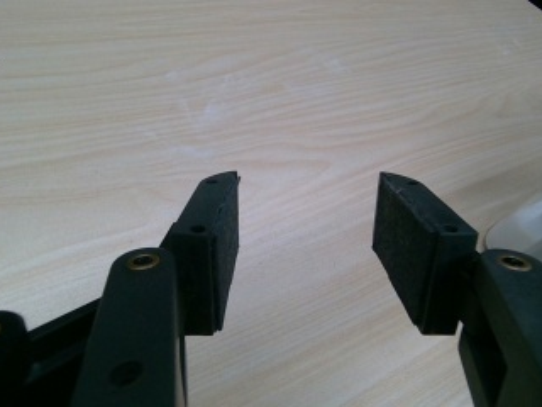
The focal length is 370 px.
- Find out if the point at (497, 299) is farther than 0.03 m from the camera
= Yes.
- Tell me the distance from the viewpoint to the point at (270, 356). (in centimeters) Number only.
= 17.4
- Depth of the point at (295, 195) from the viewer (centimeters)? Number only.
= 23.3
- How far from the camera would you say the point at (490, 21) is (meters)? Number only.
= 0.469
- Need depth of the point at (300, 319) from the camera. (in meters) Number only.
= 0.188
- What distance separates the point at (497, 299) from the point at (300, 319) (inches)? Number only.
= 5.3
